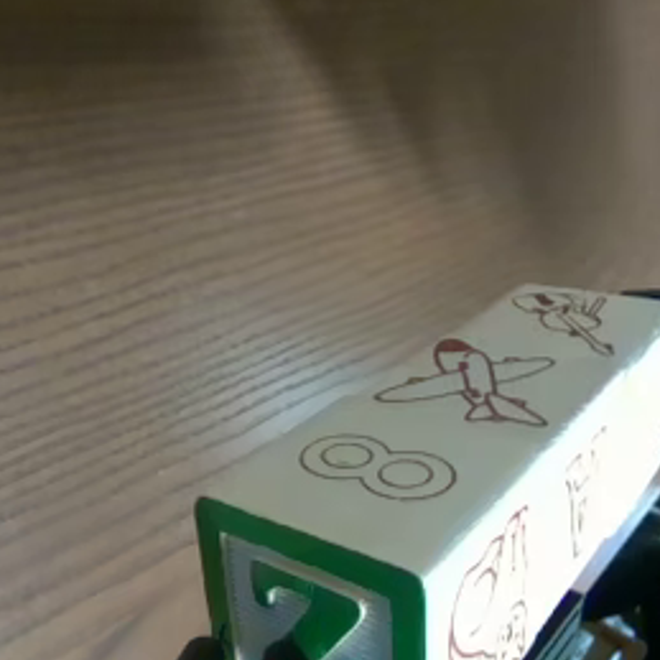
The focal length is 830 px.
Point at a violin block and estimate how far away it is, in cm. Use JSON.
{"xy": [406, 528], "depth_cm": 9.3}
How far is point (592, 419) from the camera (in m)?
0.12
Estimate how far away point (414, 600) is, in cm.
8.8
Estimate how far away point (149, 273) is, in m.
0.19
